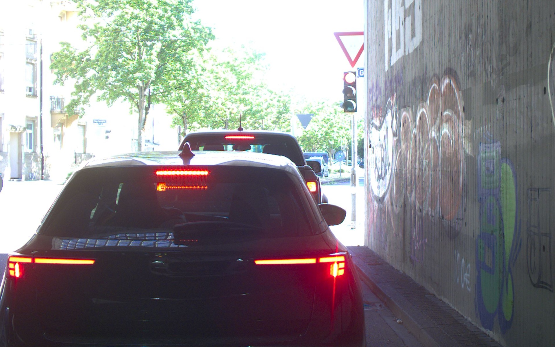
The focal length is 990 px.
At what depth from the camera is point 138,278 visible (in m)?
4.36

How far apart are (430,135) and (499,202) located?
3.12m

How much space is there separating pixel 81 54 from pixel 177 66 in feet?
21.4

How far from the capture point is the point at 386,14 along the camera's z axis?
47.1 feet

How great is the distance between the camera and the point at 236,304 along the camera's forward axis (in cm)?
434

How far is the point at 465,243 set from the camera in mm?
8895

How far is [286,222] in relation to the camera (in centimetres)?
464

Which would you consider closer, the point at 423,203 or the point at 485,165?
the point at 485,165

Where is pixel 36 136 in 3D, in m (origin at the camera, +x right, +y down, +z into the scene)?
(-14.19, -1.96, 58.82)

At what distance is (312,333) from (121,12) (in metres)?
57.0

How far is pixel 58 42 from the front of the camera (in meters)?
61.5

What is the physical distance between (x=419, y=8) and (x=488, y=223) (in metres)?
3.94

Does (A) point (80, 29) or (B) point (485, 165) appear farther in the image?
(A) point (80, 29)

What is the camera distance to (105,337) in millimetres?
4379

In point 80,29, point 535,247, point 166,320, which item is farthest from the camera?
point 80,29

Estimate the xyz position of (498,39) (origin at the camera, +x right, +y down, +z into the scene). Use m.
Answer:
(1.70, -0.99, 7.56)

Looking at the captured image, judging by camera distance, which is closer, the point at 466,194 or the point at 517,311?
the point at 517,311

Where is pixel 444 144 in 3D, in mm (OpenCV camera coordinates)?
(1688, -251, 9893)

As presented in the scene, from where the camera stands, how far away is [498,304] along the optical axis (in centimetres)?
765

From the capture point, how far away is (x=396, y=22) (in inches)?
517

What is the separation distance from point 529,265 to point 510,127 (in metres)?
1.11

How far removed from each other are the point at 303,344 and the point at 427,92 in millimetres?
6845

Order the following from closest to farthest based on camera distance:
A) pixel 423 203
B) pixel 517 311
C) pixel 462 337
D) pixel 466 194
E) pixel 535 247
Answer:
1. pixel 535 247
2. pixel 517 311
3. pixel 462 337
4. pixel 466 194
5. pixel 423 203
